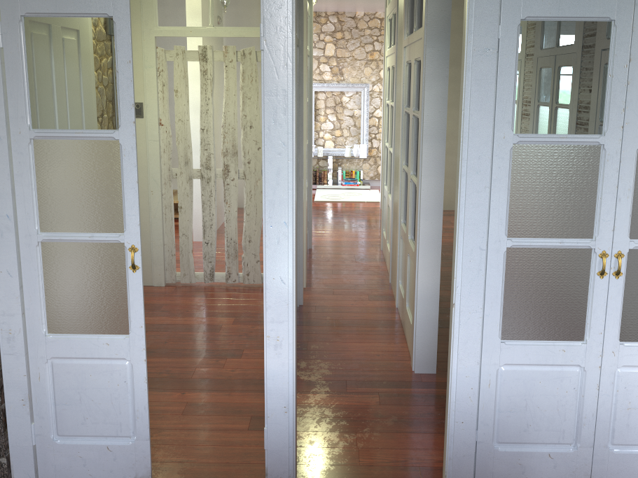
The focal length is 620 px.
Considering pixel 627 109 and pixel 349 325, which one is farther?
pixel 349 325

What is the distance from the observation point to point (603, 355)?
2665 millimetres

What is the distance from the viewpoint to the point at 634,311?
2.63m

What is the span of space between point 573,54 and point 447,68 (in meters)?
1.21

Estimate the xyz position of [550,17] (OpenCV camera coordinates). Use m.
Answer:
(0.90, -0.86, 2.34)

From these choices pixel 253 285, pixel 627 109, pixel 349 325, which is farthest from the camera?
pixel 253 285

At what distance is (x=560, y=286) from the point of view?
103 inches

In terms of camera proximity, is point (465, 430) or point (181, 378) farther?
point (181, 378)

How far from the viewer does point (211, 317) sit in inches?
193

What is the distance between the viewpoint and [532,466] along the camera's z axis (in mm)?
2803

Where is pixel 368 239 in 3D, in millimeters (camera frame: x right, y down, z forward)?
(579, -2, 7329)

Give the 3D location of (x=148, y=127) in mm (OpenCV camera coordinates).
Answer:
(-1458, -954, 5279)

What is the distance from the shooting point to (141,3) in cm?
504

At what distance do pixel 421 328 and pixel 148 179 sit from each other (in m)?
2.81

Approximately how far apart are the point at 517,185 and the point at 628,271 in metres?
0.61

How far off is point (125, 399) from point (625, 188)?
2.30m

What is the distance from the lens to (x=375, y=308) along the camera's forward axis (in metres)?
5.12

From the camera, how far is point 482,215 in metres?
2.52

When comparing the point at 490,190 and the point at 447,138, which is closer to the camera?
the point at 490,190

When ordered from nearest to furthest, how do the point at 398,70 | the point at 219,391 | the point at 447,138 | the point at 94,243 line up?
the point at 94,243 < the point at 219,391 < the point at 398,70 < the point at 447,138

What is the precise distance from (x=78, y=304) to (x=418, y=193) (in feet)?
6.65

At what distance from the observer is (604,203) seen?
250 cm

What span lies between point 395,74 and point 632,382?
11.0 feet
